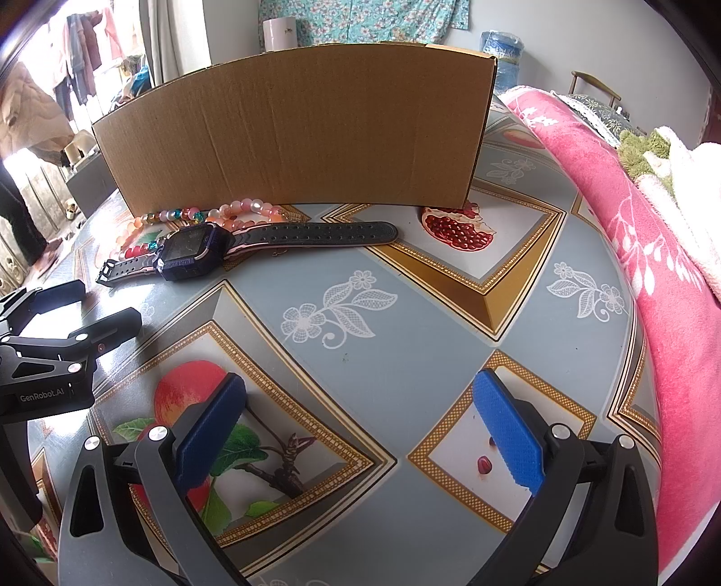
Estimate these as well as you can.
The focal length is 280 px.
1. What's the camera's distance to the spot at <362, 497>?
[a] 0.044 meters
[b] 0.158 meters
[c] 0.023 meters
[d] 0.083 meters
d
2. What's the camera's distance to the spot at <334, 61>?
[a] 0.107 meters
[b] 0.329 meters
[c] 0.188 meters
a
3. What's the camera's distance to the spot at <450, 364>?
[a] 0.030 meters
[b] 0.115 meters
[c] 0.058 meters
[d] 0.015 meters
b
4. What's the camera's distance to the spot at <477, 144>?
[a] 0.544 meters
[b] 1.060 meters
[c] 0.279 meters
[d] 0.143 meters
d
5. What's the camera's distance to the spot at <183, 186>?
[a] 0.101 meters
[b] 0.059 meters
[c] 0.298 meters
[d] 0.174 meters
d
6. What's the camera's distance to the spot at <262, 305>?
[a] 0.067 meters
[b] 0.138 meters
b
